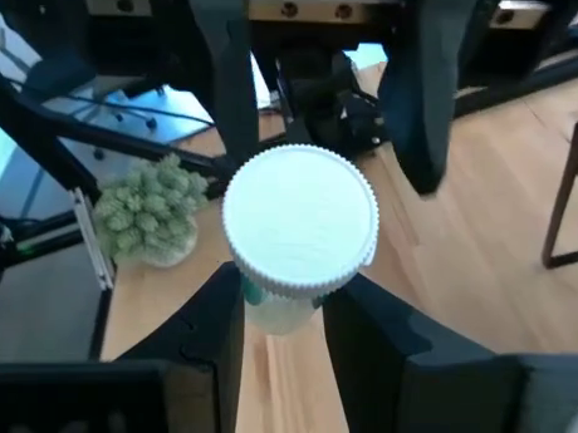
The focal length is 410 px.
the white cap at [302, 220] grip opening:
1.0 inches.
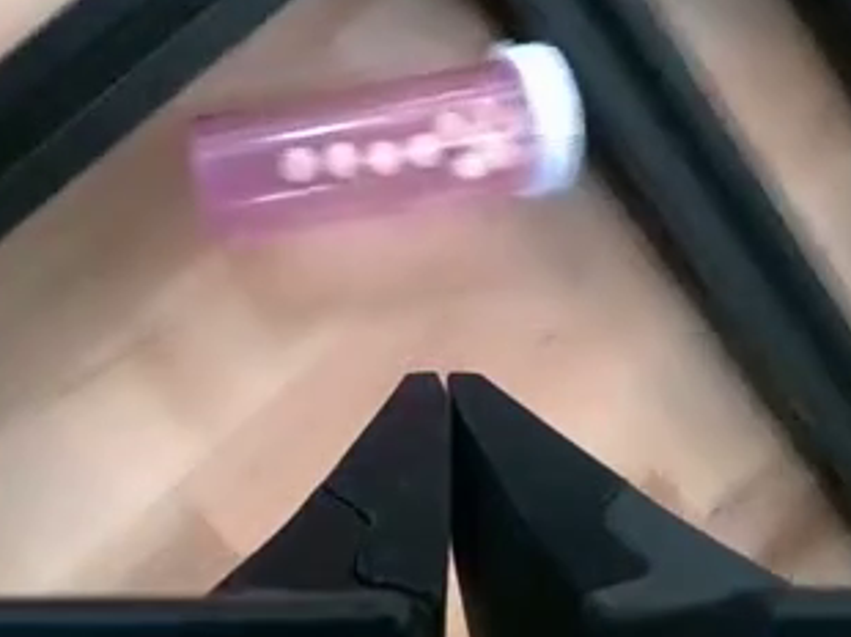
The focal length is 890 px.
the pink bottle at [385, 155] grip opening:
0.9 inches.
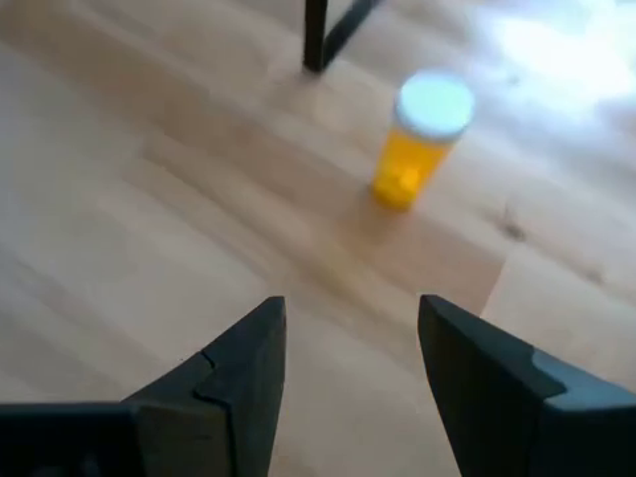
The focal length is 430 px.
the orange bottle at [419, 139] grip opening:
0.9 inches.
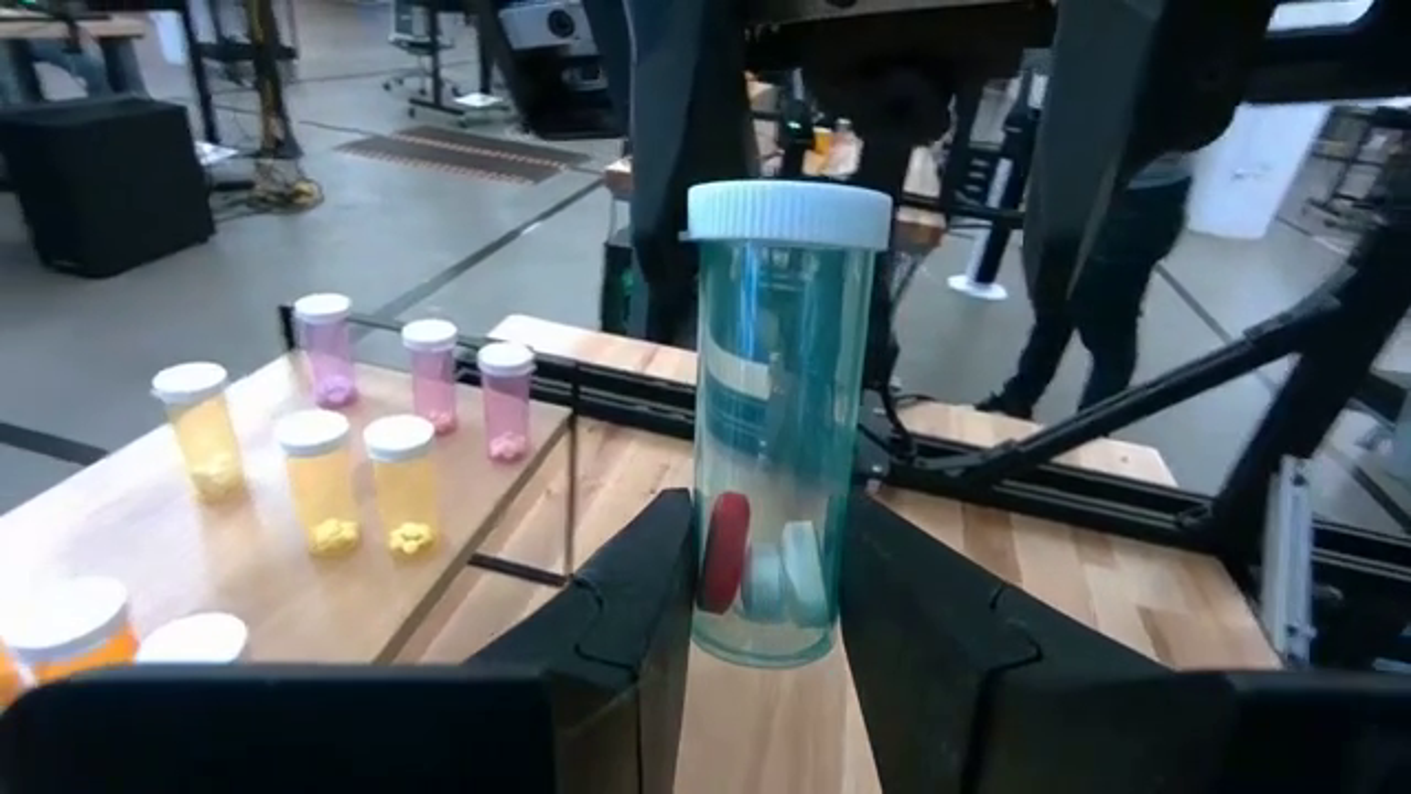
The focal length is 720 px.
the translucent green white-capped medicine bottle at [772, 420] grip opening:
0.8 inches.
